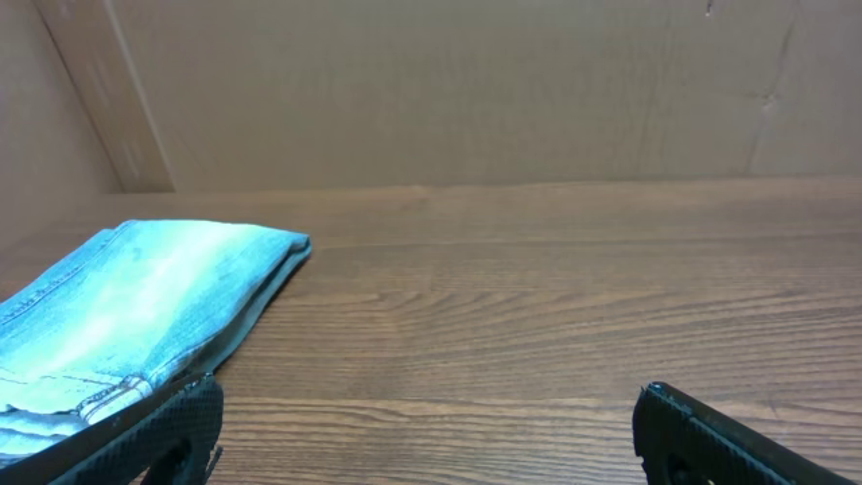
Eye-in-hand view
* **range to the pale denim @ 139,311 from gripper tips:** 0.321 m.
